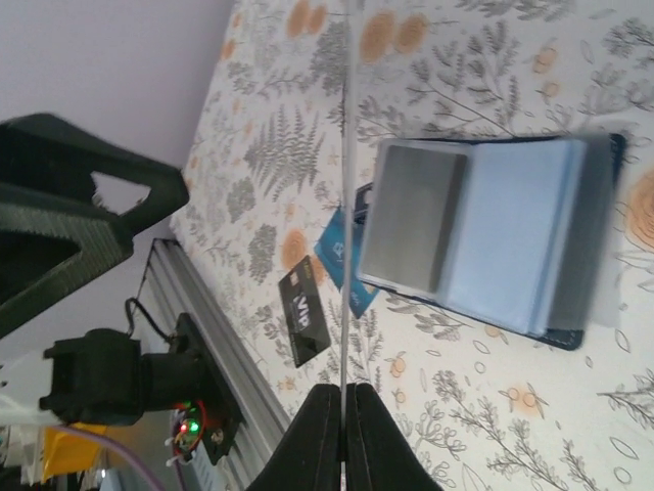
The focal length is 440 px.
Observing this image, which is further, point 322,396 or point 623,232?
point 623,232

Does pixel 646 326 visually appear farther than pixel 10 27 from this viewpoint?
No

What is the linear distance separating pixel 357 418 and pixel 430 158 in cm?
21.5

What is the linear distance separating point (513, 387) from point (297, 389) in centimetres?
20.0

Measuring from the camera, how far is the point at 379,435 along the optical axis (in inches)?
2.65

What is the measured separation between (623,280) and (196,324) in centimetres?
46.7

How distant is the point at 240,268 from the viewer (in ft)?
1.603

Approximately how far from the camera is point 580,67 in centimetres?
22.0

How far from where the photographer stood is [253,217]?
0.479 meters

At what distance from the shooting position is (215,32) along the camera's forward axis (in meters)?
0.649

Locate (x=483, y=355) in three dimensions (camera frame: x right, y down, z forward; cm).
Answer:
(8.8, 6.1, 24.1)

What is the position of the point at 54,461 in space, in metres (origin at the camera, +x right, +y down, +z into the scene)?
(-0.491, 0.389, 0.794)

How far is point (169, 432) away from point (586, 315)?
0.525 meters

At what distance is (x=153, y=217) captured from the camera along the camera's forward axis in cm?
17.8

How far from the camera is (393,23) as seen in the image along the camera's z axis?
342 millimetres

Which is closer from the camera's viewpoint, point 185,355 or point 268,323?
point 268,323

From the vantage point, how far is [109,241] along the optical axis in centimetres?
14.1

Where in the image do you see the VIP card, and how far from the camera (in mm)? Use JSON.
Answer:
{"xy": [306, 321], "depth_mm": 377}
